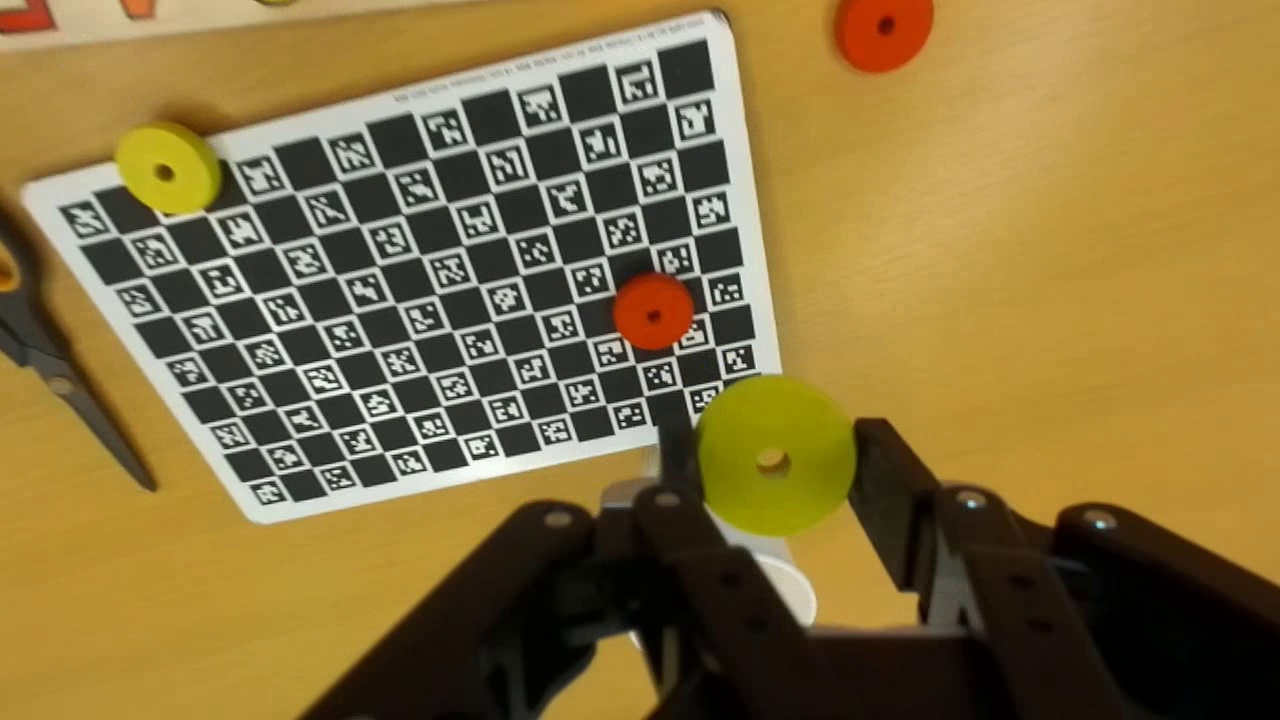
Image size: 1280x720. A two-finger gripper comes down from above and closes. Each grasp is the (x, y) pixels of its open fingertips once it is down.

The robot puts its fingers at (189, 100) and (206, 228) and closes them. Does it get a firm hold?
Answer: Yes

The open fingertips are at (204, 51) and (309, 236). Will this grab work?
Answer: No

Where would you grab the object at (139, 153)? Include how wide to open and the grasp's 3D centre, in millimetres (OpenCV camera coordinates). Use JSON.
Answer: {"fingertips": [[104, 105], [235, 218]], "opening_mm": 58, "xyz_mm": [-190, -81, 296]}

